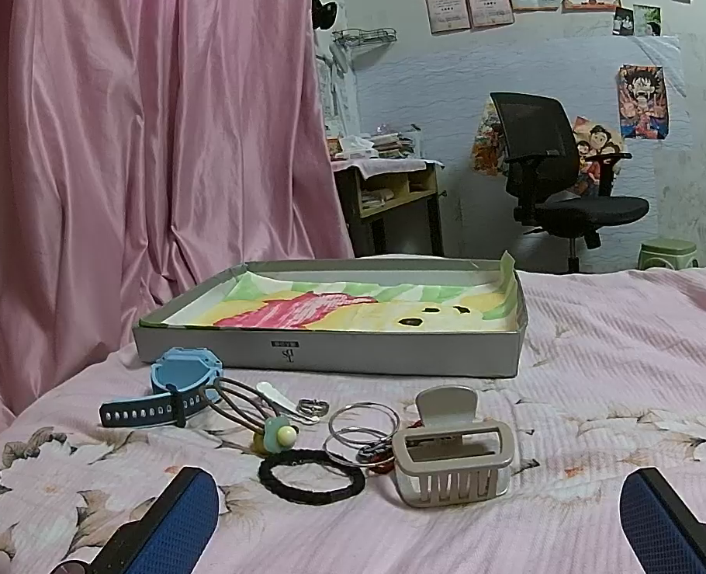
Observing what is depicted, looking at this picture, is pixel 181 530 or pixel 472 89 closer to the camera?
pixel 181 530

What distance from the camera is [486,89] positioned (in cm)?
234.3

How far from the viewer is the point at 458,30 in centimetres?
230.7

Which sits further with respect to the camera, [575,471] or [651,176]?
[651,176]

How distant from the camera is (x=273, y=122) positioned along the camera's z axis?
52.27 inches

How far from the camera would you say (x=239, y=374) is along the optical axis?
404mm

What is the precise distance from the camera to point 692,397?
0.280 metres

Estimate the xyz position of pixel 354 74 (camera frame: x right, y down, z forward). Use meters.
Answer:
(-0.023, -1.228, 2.573)

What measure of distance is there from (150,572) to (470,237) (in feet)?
8.550

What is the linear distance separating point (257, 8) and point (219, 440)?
1481 mm

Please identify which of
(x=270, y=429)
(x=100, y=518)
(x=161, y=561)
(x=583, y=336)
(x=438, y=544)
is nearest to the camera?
(x=161, y=561)

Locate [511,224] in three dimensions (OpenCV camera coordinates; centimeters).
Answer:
(84.7, -35.1, 246.2)

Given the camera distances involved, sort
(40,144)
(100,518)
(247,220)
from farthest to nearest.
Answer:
(247,220) > (40,144) > (100,518)

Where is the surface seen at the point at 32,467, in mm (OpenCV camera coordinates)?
(-236, 119, 268)

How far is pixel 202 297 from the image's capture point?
0.557 m

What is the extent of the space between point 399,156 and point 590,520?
2.097 m

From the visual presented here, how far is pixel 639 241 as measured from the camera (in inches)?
87.17

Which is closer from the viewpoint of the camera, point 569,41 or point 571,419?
point 571,419

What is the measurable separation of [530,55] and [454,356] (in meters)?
2.405

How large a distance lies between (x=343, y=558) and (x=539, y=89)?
2549 millimetres

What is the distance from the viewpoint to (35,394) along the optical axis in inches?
21.55

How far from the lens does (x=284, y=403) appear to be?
0.340 m

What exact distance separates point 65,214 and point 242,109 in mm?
860
